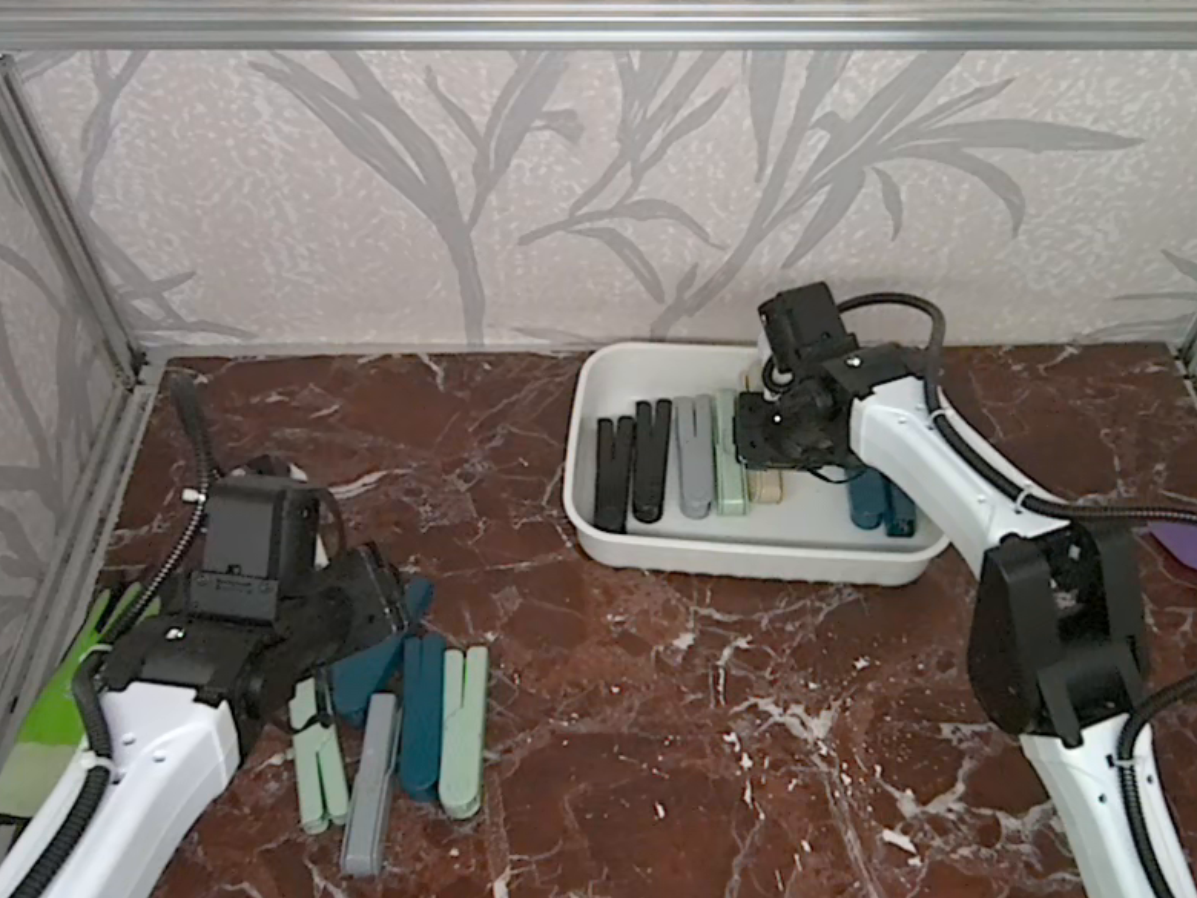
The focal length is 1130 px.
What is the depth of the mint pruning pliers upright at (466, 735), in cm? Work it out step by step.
True size ≈ 13.8 cm
Edges: (466, 653), (466, 817)
Size in the image = 817 - 653 = 164 px
Distance from the camera = focal length * true size / size in the image = 1130 * 13.8 / 164 = 95.1 cm
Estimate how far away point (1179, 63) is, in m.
1.022
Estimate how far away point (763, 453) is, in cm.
99.9
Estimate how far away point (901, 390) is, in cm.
80.9
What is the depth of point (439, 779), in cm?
90.0
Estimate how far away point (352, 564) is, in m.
0.752
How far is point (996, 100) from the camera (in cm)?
105.2
